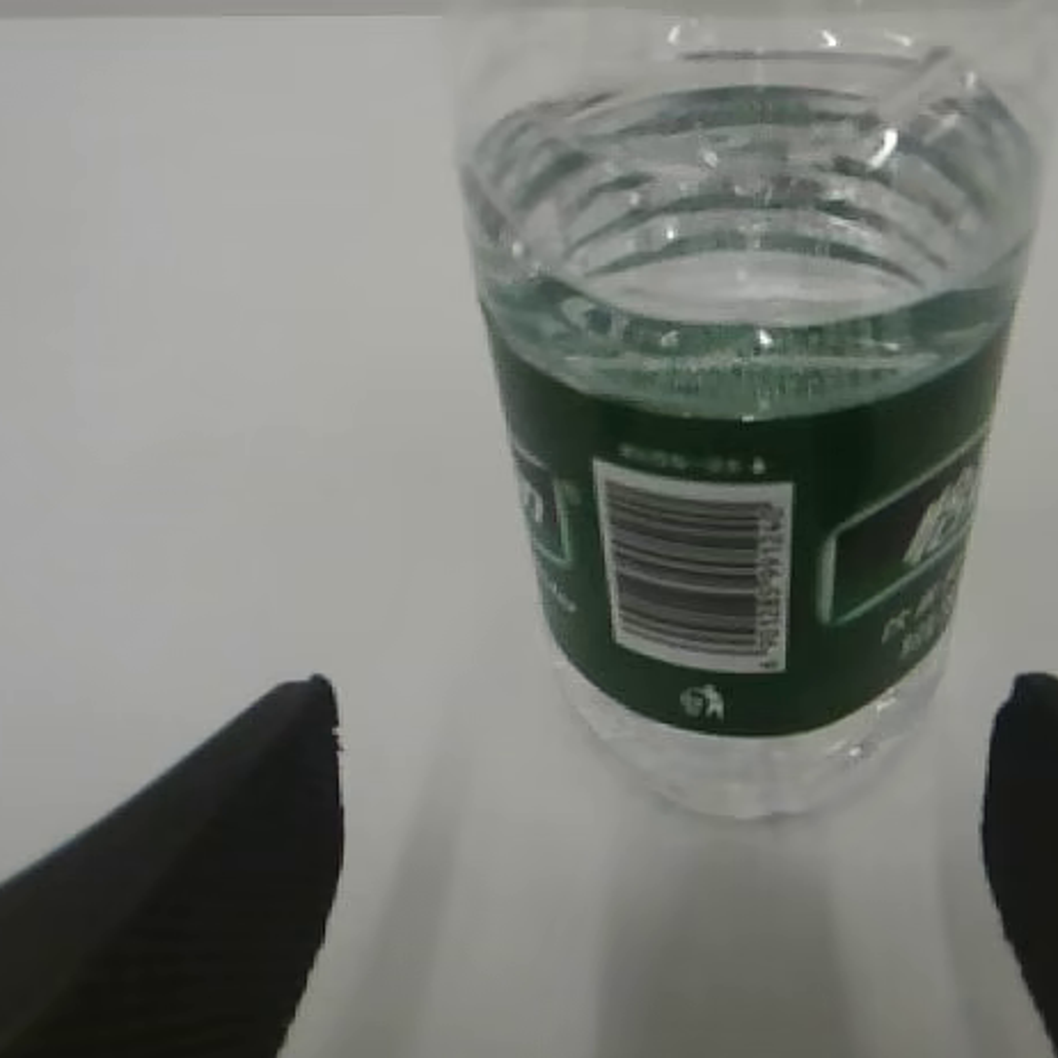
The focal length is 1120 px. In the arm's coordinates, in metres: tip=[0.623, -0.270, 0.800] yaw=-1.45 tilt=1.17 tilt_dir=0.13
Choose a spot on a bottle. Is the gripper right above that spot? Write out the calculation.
Bottle: at (756, 429)
Spot straight below the gripper: (659, 880)
Gap right in the image ≈ 0.011 m
Gap up in the image ≈ 0.013 m
Image right, in the arm's axes = (cos(yaw), sin(yaw)) = (cos(-1.45), sin(-1.45)) = (0.121, -0.993)
Image up, in the arm's axes = (-sin(yaw), cos(yaw)) = (0.993, 0.121)
Move = gap right · image right + gap up · image up = 0.011 · (0.121, -0.993) + 0.013 · (0.993, 0.121) = (0.014, -0.009) m
Goal = tip + move = (0.623, -0.270) + (0.014, -0.009) = (0.637, -0.279) m
Distance to move = √(0.014² + (-0.009)²) = 0.017 m
Lined up (within 0.02 m)? 0.017 < 0.02, so yes
